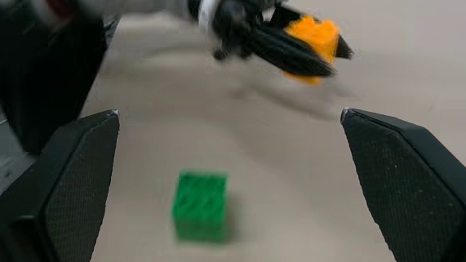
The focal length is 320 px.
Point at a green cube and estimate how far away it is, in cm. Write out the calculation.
Location: (200, 201)
Endpoints: (199, 173), (199, 240)
Size in pixels = 240 - 173 = 67 px
Real size ~ 4.1 cm
Depth = focal length * real size / size in pixels = 320 * 4.1 / 67 = 19.6 cm
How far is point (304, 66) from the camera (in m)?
0.239
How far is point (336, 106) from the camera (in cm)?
28.9
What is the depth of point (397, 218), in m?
0.074
